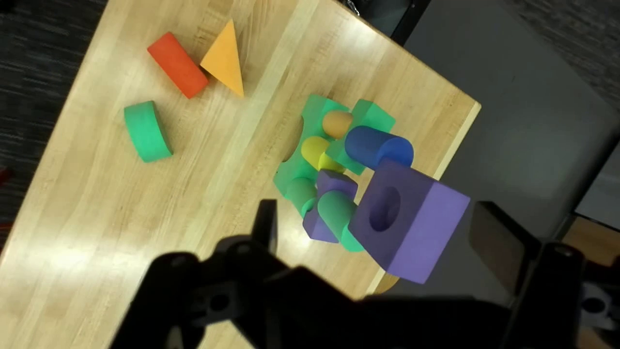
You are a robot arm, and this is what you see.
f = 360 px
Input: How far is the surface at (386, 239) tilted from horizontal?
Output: 90 degrees.
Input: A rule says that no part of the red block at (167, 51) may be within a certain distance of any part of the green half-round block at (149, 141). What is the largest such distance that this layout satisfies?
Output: 0.040 m.
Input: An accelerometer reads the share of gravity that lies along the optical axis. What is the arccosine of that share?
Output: 26 degrees.
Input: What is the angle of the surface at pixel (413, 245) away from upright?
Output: 85 degrees.
